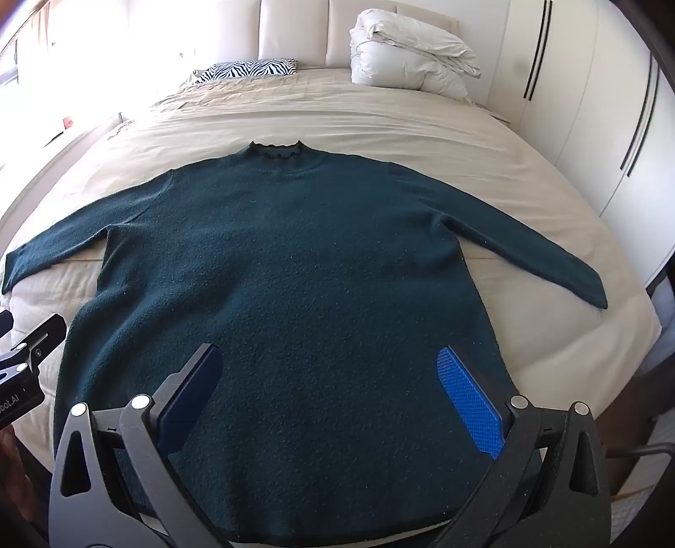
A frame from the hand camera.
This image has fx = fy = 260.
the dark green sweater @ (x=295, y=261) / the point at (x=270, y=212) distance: 0.093 meters
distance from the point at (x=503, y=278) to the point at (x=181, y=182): 0.498 meters
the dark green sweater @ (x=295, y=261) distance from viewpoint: 0.275 meters
